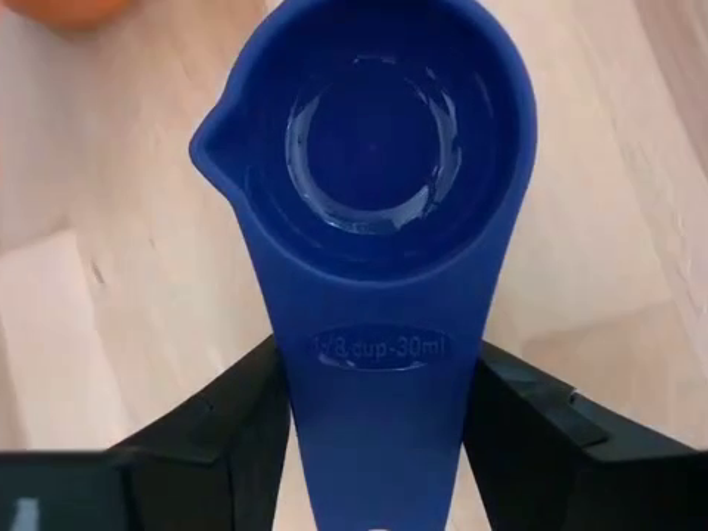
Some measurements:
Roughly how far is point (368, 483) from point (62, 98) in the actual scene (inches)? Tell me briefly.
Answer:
About 6.7 inches, straight-line.
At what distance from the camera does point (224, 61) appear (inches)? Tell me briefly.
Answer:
6.5 inches or so.
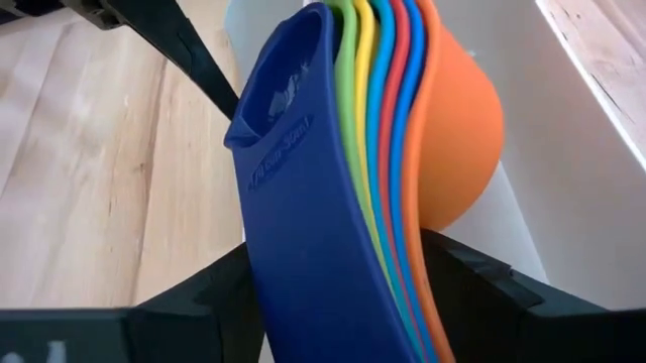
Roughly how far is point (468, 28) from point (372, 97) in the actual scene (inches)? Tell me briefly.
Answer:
About 7.1 inches, straight-line.
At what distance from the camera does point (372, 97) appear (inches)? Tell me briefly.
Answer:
3.0 inches or so.
